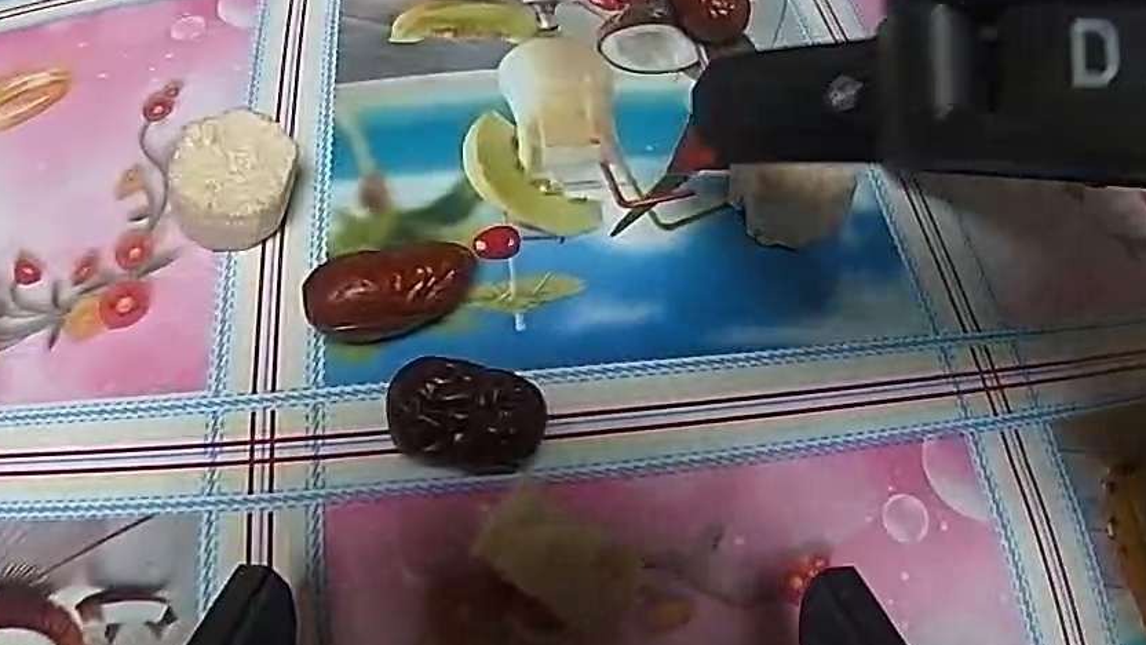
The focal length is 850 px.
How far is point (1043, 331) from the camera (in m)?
0.171
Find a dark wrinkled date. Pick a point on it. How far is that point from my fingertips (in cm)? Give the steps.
Where the fingertips would meet: at (546, 574), depth: about 13.1 cm
Dark wrinkled date: at (453, 411), depth: about 13.7 cm
Ahead = object depth - fingertip depth = 13.7 - 13.1 = 0.6 cm
Right of the fingertips: about -1.5 cm
Down from the fingertips: about -2.5 cm
Straight-line distance = sqrt(ahead^2 + right^2 + down^2) = sqrt(0.6^2 + (-1.5)^2 + (-2.5)^2) = 3.0 cm
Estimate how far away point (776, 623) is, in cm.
13.6
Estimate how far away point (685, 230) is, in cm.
17.8
